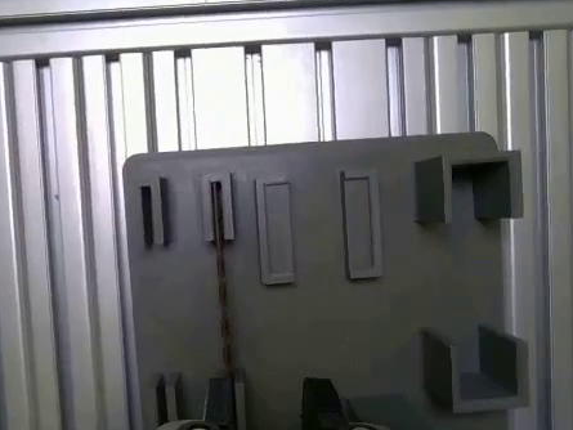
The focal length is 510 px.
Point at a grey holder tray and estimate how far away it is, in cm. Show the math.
Location: (363, 243)
Edge pixels: (136, 344), (502, 319)
Size in the image = sqrt((502 - 136)^2 + (344 - 319)^2) = 367 px
Real size: about 20.5 cm
Depth = focal length * real size / size in the image = 510 * 20.5 / 367 = 28.5 cm
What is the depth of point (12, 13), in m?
0.281
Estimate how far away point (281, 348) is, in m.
0.284
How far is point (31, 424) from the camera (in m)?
0.295
